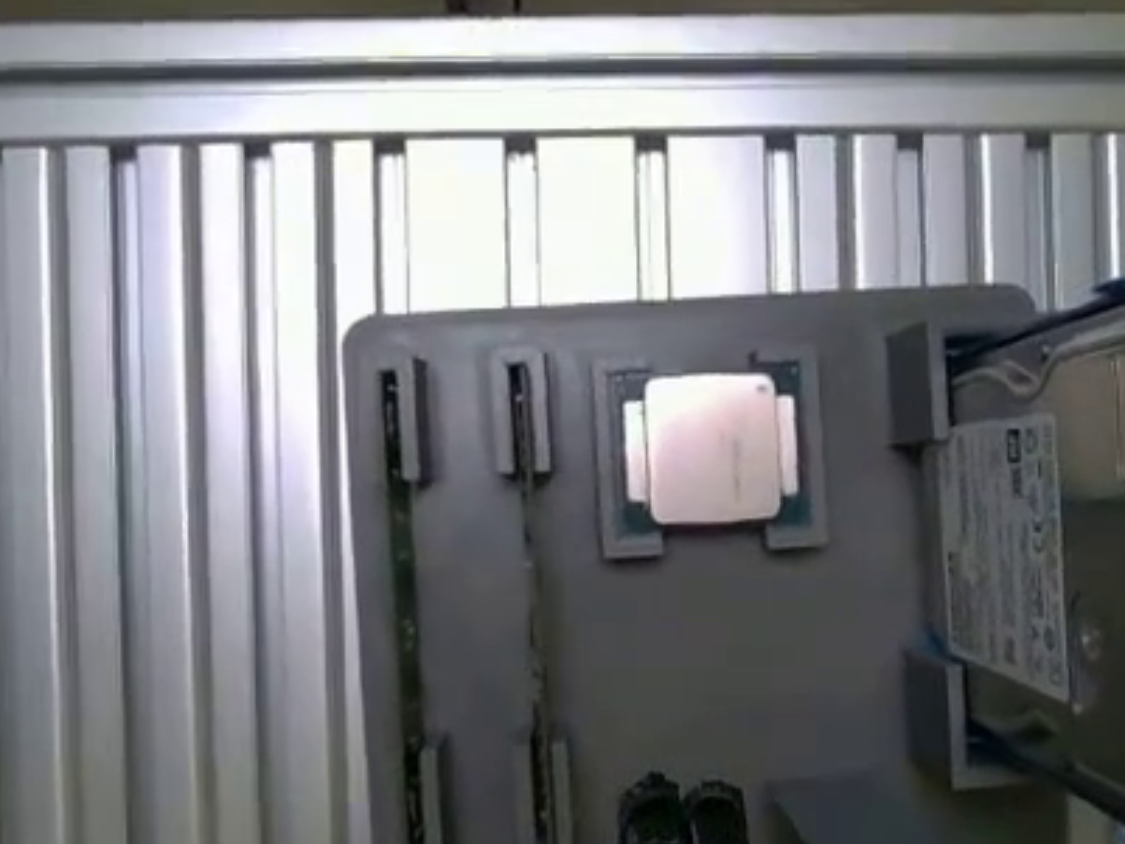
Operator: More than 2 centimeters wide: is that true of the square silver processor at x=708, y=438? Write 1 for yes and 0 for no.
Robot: 1
